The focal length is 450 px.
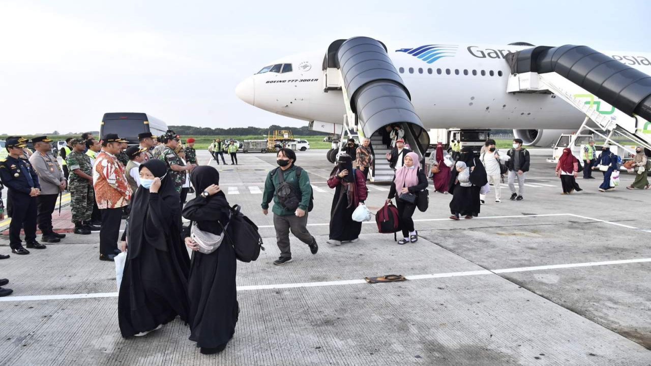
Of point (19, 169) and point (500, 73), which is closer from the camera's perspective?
point (19, 169)

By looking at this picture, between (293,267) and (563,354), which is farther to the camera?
(293,267)

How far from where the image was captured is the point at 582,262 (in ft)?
21.0

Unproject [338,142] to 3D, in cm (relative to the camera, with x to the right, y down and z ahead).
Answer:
(69, -210, 2305)

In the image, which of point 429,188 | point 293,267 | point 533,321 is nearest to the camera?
point 533,321

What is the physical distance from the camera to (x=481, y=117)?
21453 millimetres

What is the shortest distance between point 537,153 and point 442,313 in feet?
152

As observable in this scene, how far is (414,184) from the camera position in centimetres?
759

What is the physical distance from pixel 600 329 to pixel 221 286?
3505 mm

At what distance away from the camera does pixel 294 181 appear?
20.6 feet

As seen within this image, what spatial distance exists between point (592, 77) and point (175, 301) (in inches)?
735

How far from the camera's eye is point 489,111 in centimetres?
2116

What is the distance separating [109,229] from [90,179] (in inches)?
92.7

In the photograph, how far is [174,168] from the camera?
8.37m

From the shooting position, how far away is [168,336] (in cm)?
414

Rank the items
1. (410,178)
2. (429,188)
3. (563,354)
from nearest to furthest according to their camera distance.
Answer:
(563,354) → (410,178) → (429,188)

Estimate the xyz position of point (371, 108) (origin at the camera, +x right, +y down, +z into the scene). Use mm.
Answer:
(1582, -2561, 15422)

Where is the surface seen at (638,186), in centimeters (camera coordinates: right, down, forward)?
(1070, 13, 1533)

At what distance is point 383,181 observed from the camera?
54.0 ft

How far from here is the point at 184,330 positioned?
4.28 metres

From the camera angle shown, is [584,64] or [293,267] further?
[584,64]

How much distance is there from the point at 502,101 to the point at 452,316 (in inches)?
731

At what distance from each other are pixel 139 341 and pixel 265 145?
4818cm
